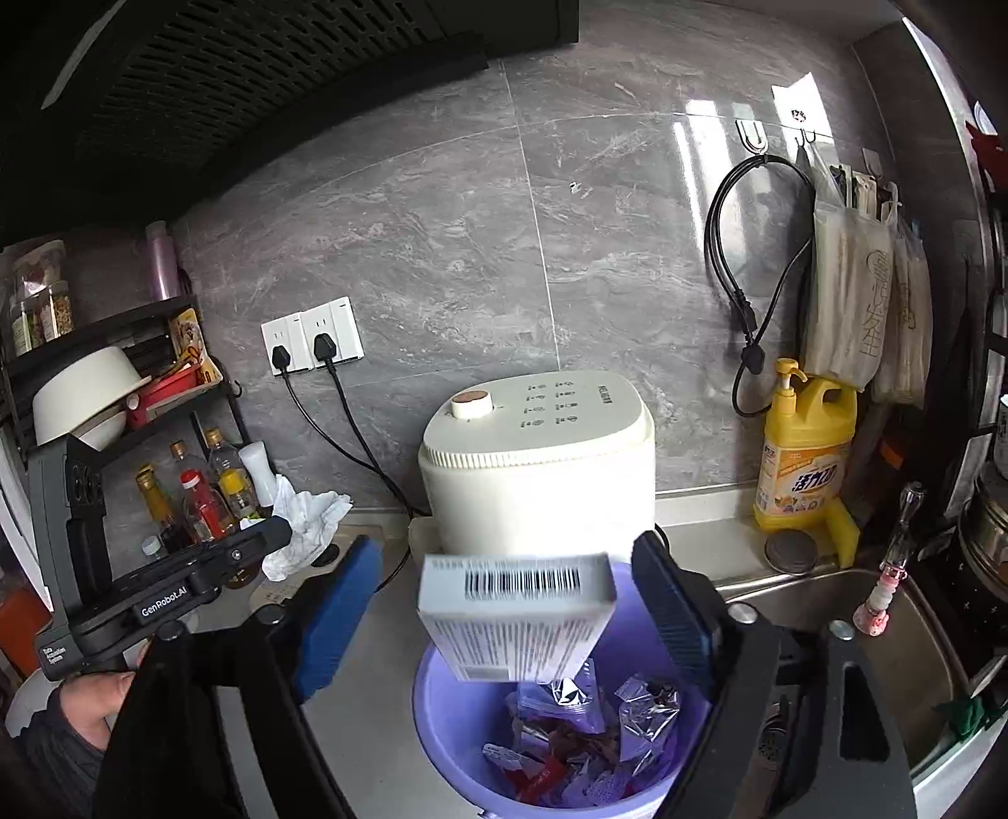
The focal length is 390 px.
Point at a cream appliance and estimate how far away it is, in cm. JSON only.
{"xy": [530, 465], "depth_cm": 26.5}
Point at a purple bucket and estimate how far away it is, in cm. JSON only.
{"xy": [457, 715], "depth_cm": 21.2}
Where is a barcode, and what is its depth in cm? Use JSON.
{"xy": [526, 581], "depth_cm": 10.5}
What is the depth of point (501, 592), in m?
0.104
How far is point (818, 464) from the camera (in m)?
0.375
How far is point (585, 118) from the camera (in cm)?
33.6
